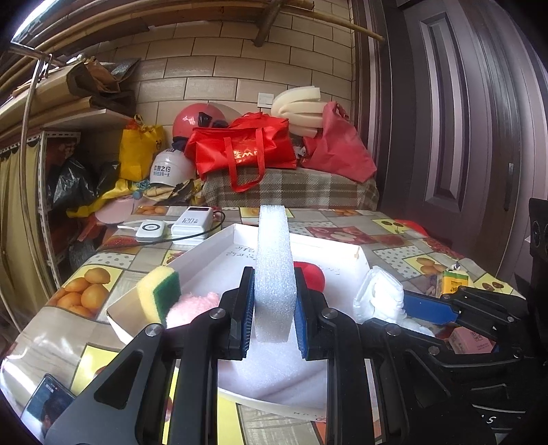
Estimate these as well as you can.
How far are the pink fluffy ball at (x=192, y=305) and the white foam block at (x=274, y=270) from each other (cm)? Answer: Measured in 3D, the distance from the pink fluffy ball at (x=192, y=305) to the white foam block at (x=274, y=270) is 11.0 cm.
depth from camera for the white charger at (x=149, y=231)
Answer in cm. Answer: Along the camera's viewing axis, the white charger at (x=149, y=231) is 38.6 cm out.
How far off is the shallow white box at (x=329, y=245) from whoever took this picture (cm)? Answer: In camera coordinates, the shallow white box at (x=329, y=245) has a depth of 36.3 cm.
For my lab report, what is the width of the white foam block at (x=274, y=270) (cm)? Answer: The white foam block at (x=274, y=270) is roughly 2.0 cm across.
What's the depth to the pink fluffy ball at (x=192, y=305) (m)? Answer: From the viewpoint of this photo, the pink fluffy ball at (x=192, y=305) is 0.172 m away.
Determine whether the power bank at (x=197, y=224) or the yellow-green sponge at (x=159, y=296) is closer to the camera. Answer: Of the power bank at (x=197, y=224) and the yellow-green sponge at (x=159, y=296), the lower depth value goes to the yellow-green sponge.
